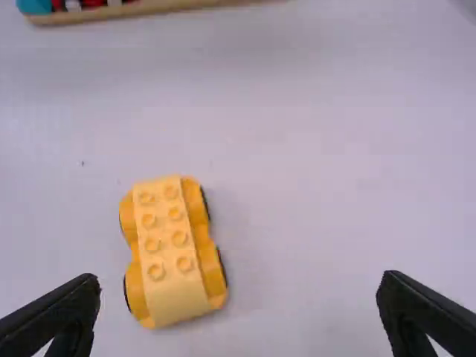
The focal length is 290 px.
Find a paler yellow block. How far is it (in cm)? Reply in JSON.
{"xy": [174, 279], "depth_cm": 16.4}
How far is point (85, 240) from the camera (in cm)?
21.8
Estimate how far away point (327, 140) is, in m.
0.267
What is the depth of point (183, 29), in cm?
36.1
